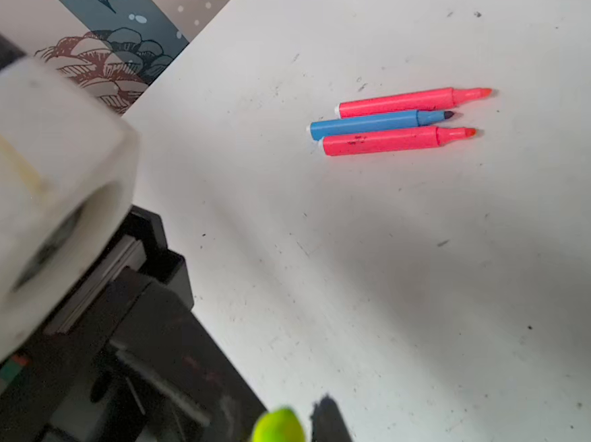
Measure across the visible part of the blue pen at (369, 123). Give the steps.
Real span ≈ 11.6 cm
Edge pixels: (310, 132), (453, 112)
Span in the image = √((453 - 310)² + (132 - 112)²) = 144 px
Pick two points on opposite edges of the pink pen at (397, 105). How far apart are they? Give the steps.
Real span ≈ 11.8 cm
Edge pixels: (338, 113), (492, 93)
Span in the image = √((492 - 338)² + (113 - 93)²) = 155 px
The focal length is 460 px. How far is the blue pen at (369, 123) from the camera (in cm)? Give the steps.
Distance from the camera = focal length · real span / span in the image = 460 · 11.6 / 144 = 37.1 cm
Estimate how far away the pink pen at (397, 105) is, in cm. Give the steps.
Distance from the camera = focal length · real span / span in the image = 460 · 11.8 / 155 = 35.0 cm
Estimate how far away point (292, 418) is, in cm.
7.4
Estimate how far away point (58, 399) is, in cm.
10.4
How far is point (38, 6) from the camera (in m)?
0.562
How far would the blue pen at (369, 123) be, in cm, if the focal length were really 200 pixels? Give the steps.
Distance from the camera = focal length · real span / span in the image = 200 · 11.6 / 144 = 16.1 cm
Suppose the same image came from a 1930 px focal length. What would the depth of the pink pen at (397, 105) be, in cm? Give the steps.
Distance from the camera = focal length · real span / span in the image = 1930 · 11.8 / 155 = 146.9 cm
